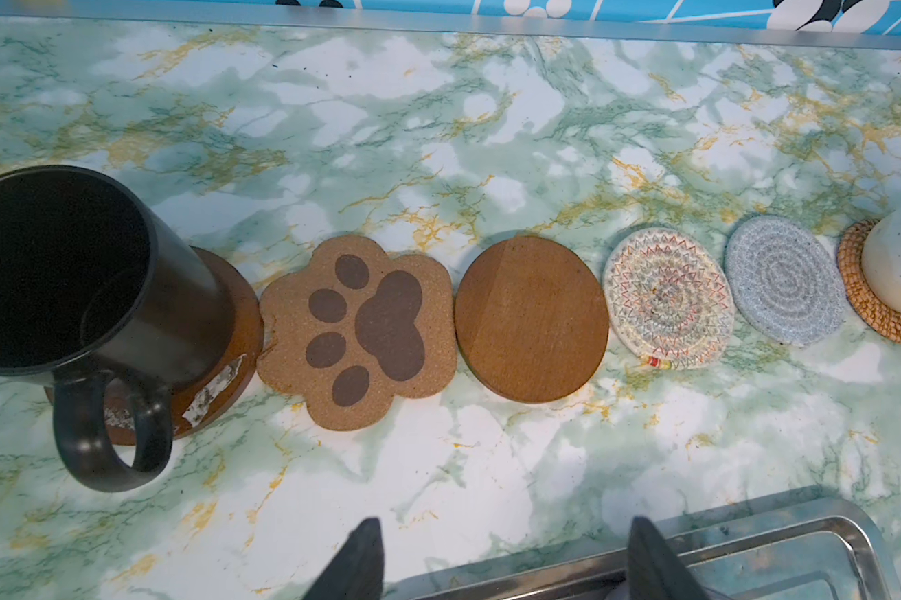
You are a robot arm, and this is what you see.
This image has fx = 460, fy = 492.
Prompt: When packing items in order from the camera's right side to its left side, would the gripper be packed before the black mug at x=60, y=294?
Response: yes

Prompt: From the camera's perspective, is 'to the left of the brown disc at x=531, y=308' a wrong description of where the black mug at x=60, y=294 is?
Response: no

